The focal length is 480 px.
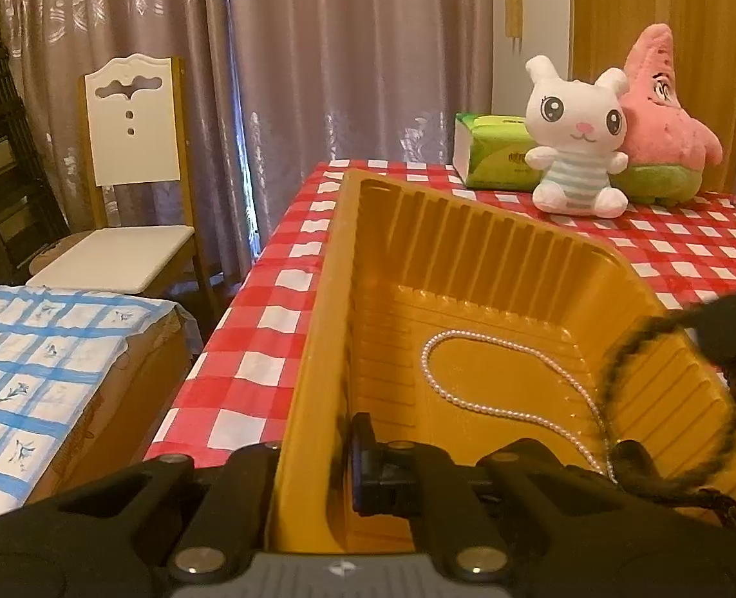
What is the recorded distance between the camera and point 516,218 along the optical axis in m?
0.316

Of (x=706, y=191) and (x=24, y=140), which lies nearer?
(x=706, y=191)

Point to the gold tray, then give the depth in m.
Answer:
(490, 233), 0.317 m

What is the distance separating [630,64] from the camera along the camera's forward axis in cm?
52.6

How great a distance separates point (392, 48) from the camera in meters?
1.353

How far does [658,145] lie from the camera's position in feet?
1.630

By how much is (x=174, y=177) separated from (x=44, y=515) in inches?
55.79

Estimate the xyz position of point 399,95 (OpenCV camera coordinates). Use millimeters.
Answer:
(105, -642, 1422)

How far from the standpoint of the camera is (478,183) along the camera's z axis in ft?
1.905

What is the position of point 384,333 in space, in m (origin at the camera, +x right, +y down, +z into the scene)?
(0.010, 0.020, 0.279)

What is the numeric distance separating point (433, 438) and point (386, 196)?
160 millimetres

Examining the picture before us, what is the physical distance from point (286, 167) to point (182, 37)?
0.590m

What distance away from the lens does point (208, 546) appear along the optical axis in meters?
0.059

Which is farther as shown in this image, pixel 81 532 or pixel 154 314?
pixel 154 314

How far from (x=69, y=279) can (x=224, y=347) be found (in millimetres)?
1071

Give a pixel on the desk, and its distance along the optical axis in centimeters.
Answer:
[264, 336], 32.3 centimeters

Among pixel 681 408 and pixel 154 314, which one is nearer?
pixel 681 408

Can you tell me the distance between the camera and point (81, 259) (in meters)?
1.215
